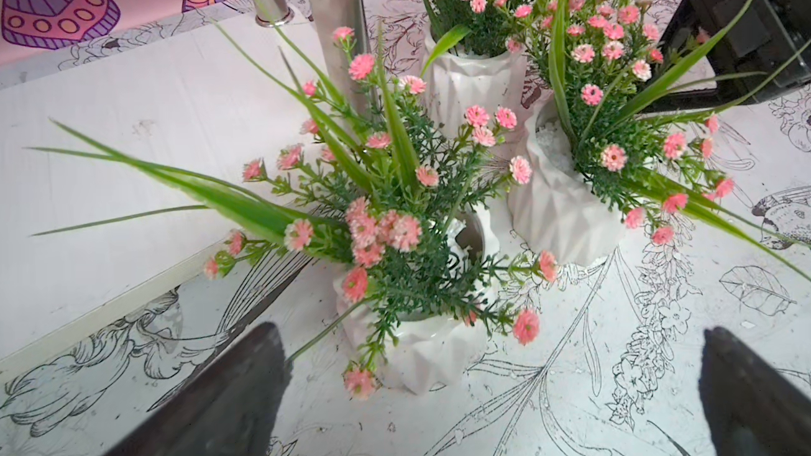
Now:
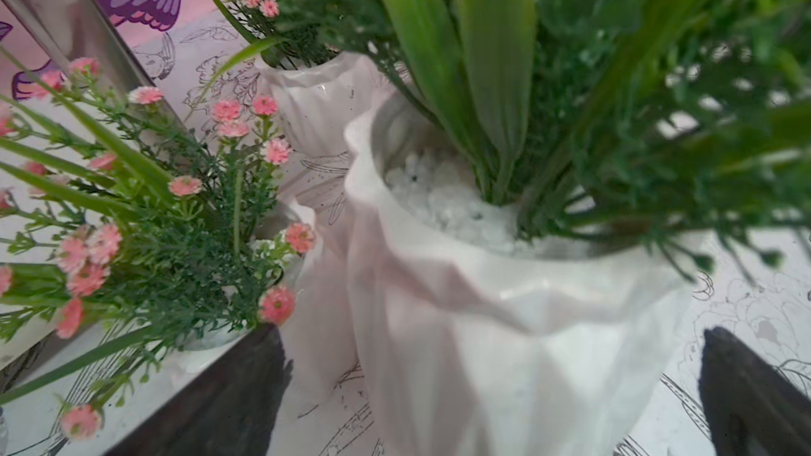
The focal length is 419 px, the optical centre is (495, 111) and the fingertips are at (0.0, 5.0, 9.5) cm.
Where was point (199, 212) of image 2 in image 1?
[425, 199]
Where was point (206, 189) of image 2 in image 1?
[440, 182]
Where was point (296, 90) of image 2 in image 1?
[458, 76]
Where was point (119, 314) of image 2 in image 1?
[379, 287]
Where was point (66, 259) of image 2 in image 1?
[361, 232]
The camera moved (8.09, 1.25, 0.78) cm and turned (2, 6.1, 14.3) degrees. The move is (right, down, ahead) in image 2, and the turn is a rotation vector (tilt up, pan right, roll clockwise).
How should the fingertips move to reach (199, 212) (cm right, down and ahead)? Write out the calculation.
Match in image 1: (425, 199)
Lens distortion: small
With the camera's turn undone = (425, 199) rotated by (-2, -6.1, -14.3) degrees = (405, 237)
Parallax in x = 405 - 199 = 206 px
Pixels from centre = 405 - 495 = -90 px
Depth = (focal length * move right - pixels from centre * move ahead) / parallax = (419 * 8.09 - (-90) * 0.78) / 206 = (3389.71 - (-70.2)) / 206 = 3459.91 / 206 = 16.8 cm
Right of the camera: about -11.9 cm
Down from the camera: about 3.8 cm
Offset = (right, down, depth) - fingertips = (-11.9, 3.8, 16.8) - (0.0, 5.0, 9.5) = (-11.9, -1.2, 7.3) cm
Between the fingers? no
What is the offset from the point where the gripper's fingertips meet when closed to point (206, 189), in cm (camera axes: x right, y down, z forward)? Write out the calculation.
Match in image 1: (440, 182)
Lens distortion: small
With the camera's turn undone = (440, 182) rotated by (-2, -6.1, -14.3) degrees = (415, 216)
Parallax in x = 415 - 206 = 209 px
Pixels from centre = 415 - 495 = -80 px
Depth = (focal length * move right - pixels from centre * move ahead) / parallax = (419 * 8.09 - (-80) * 0.78) / 209 = (3389.71 - (-62.4)) / 209 = 3452.11 / 209 = 16.5 cm
Right of the camera: about -11.4 cm
Down from the camera: about 2.9 cm
Offset = (right, down, depth) - fingertips = (-11.4, 2.9, 16.5) - (0.0, 5.0, 9.5) = (-11.4, -2.1, 7.0) cm
Between the fingers? no
